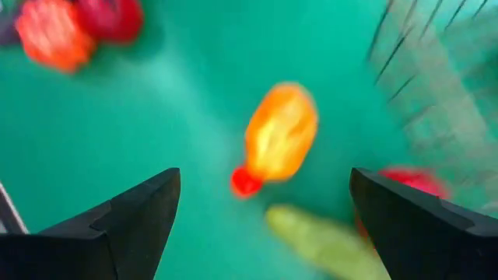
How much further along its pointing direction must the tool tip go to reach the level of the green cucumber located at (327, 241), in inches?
3.1 inches.
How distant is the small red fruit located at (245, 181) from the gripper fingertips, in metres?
0.142 metres.
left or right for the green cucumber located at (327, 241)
Right.
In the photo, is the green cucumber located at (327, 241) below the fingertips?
Yes.
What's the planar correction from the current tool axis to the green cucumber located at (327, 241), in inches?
2.3 inches right, 4.1 inches down.
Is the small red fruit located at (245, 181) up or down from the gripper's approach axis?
Down.
